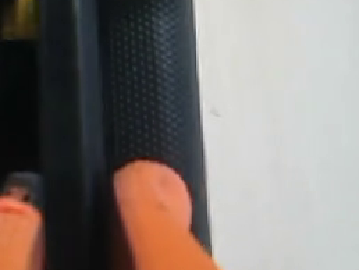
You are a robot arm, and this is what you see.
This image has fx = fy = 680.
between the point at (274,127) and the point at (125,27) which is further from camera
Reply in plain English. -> It would be the point at (274,127).
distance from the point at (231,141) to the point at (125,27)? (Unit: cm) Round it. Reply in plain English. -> ~32 cm
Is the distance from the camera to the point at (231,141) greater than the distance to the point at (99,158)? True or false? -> True
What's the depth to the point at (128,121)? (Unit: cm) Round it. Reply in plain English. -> That's 12 cm.
